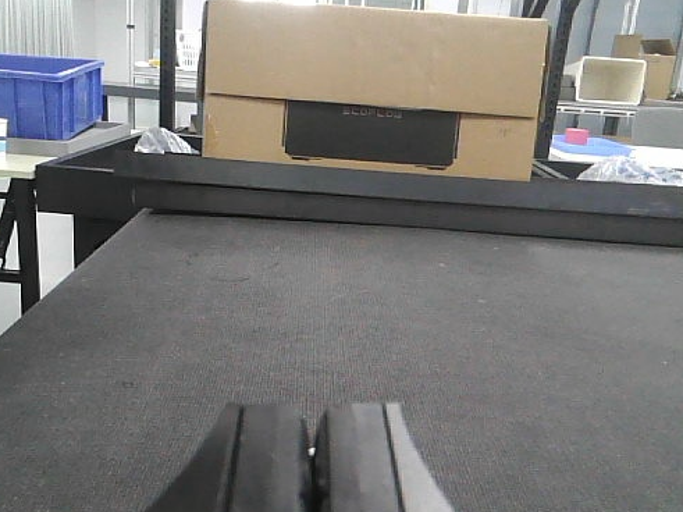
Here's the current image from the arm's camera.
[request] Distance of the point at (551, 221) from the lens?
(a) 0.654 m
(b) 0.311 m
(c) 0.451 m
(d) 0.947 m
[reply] d
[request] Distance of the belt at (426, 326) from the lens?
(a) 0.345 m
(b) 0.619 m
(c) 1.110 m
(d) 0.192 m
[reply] b
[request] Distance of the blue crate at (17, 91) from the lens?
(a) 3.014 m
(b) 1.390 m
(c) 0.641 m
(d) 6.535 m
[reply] b
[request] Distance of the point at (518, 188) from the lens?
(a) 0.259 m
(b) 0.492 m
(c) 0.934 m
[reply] c
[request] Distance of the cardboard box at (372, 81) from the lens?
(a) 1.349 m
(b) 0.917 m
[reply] b
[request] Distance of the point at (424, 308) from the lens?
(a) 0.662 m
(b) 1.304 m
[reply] a
